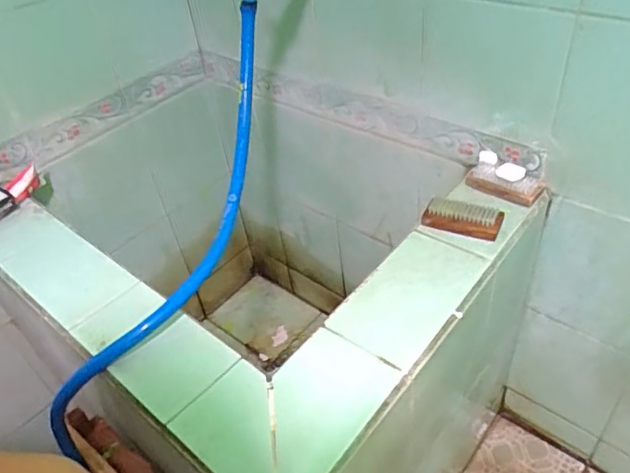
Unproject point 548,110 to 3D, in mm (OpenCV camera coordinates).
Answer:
(319, -172, 731)

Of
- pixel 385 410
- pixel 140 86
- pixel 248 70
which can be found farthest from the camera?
pixel 140 86

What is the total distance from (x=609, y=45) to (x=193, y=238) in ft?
3.394

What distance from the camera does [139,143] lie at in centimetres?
123.2

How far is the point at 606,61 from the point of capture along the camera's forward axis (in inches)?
26.08

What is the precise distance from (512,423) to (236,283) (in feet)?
2.692

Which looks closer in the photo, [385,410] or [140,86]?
[385,410]

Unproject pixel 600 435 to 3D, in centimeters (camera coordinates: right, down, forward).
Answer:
(54.8, 38.2, 102.7)

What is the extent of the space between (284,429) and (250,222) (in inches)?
37.59

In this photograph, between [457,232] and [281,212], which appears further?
[281,212]

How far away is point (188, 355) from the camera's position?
0.626m

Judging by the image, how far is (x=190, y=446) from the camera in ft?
1.783

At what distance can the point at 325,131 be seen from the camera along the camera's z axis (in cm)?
107.6

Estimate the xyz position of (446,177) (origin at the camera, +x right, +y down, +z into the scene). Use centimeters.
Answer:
(23.5, -10.5, 95.4)

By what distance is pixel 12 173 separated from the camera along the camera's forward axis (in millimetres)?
987

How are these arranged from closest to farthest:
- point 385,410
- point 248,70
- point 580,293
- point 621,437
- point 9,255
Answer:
point 385,410 < point 248,70 < point 9,255 < point 580,293 < point 621,437

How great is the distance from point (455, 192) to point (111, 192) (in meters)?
0.771

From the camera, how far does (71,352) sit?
0.683m

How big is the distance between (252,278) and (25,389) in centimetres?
66.9

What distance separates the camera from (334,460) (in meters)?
0.507

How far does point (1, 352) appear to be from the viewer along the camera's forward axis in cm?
105.7

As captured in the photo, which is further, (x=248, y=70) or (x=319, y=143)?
(x=319, y=143)

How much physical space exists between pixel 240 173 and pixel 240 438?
0.352 metres
